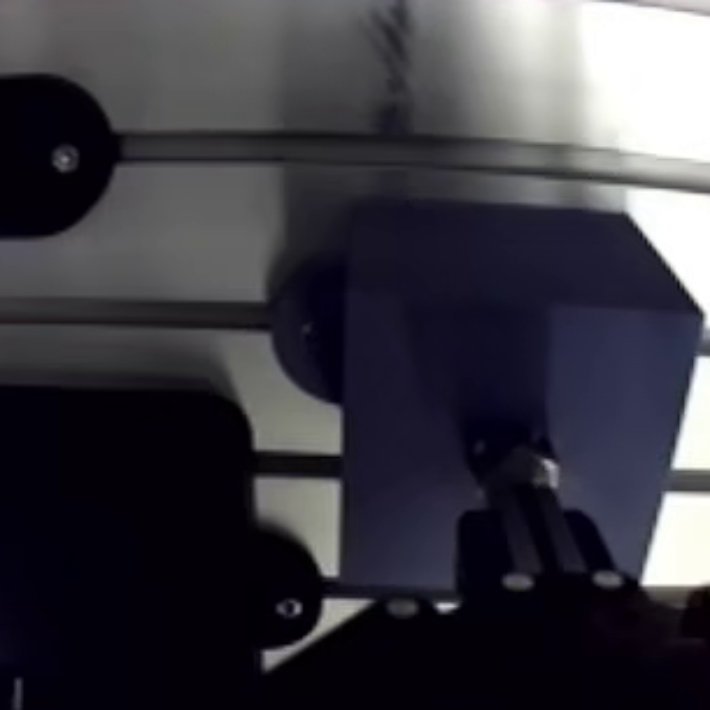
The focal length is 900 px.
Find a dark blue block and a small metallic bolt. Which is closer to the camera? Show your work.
Dark blue block: at (522, 315), depth ≈ 17.6 cm
Small metallic bolt: at (66, 157), depth ≈ 21.9 cm
Compare the depths: 17.6 < 21.9
Closer to the camera: dark blue block
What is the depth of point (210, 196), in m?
0.234
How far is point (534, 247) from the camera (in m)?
0.200
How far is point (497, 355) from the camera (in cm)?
18.0
